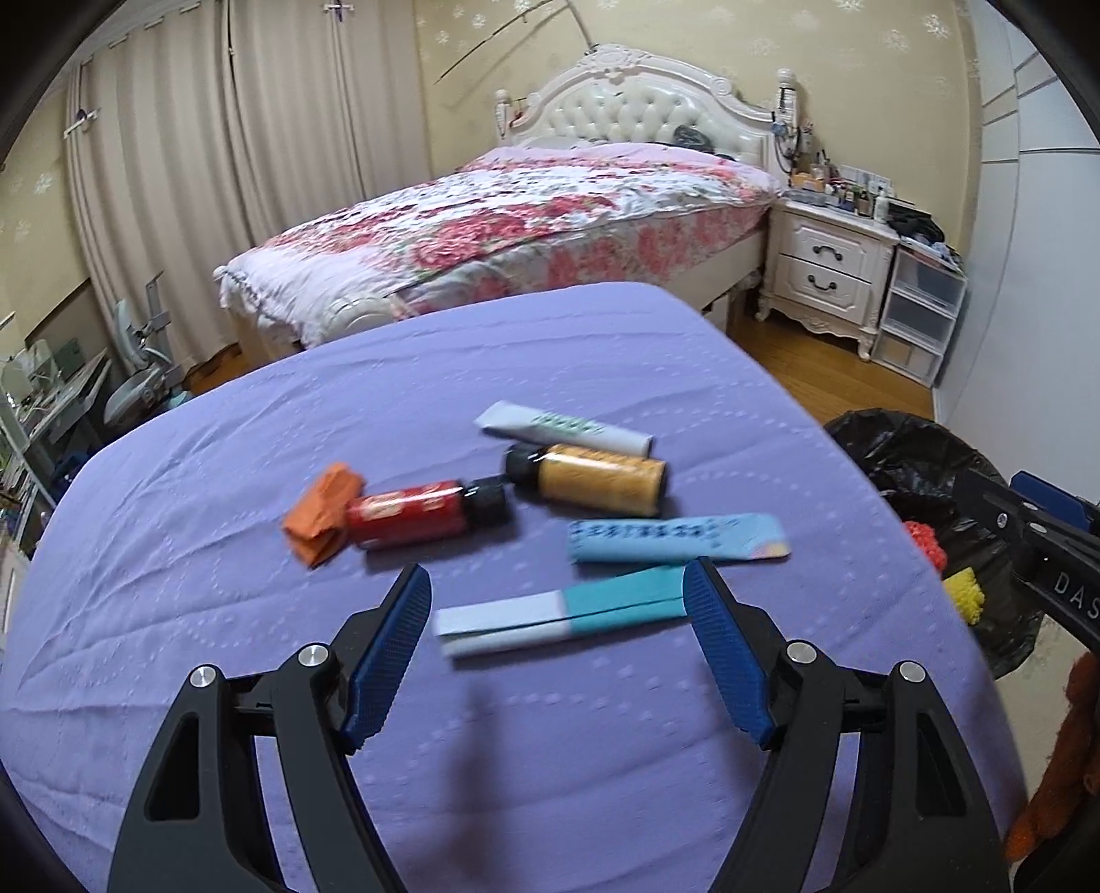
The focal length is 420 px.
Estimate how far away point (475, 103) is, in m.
2.186
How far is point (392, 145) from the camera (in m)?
2.156
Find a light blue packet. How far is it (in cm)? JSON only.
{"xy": [676, 538], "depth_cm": 15.5}
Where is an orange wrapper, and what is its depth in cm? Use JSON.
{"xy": [322, 514], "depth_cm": 17.5}
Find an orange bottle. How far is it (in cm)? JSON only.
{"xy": [599, 478], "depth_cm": 16.8}
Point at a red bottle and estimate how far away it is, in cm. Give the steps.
Pixel: (425, 512)
Endpoints: (425, 484), (436, 540)
Span in the image = sqrt((436 - 425)**2 + (540 - 484)**2) = 57 px
Physical span ~ 2.3 cm
Depth = focal length * physical span / span in the image = 420 * 2.3 / 57 = 16.9 cm
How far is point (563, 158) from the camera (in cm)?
163.8
